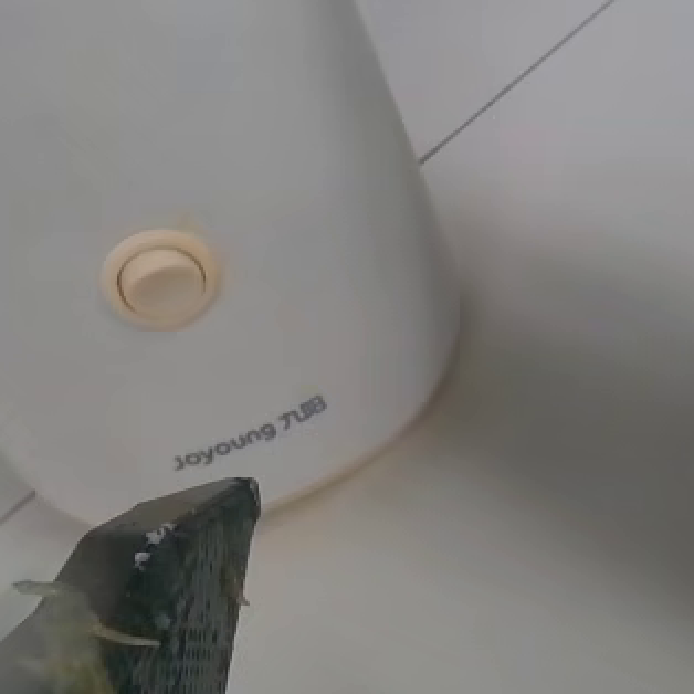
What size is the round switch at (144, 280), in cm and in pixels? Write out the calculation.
Real size ~ 2.2 cm
Opposite edges: (102, 280), (217, 280)
Size in pixels = 217 - 102 = 115 px
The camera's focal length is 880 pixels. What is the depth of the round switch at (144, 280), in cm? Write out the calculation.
Distance from the camera = focal length * real size / size in pixels = 880 * 2.2 / 115 = 16.8 cm
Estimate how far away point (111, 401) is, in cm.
19.8
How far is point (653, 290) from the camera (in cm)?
26.1
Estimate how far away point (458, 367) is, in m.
0.255
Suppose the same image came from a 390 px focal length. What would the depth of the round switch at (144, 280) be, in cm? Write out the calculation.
Distance from the camera = focal length * real size / size in pixels = 390 * 2.2 / 115 = 7.5 cm
